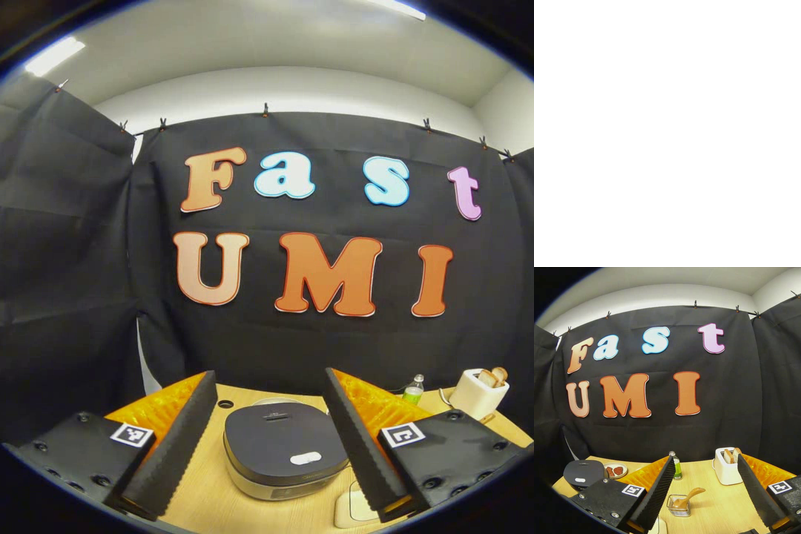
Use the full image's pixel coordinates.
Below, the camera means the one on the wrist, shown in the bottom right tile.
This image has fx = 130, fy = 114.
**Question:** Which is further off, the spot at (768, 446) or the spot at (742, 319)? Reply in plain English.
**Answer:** That's the spot at (742, 319).

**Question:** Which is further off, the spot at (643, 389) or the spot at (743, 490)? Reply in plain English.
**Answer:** That's the spot at (643, 389).

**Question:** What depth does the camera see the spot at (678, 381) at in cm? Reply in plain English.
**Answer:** I'd say 81.5 cm.

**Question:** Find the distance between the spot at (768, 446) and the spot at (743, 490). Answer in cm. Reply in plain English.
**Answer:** Approximately 47.1 cm.

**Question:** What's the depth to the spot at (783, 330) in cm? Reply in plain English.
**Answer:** Looks like 48.5 cm.

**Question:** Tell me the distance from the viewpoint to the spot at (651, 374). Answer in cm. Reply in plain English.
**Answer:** Roughly 82.9 cm from the viewpoint.

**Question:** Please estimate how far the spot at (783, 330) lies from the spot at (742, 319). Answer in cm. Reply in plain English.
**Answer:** Just about 39.6 cm.

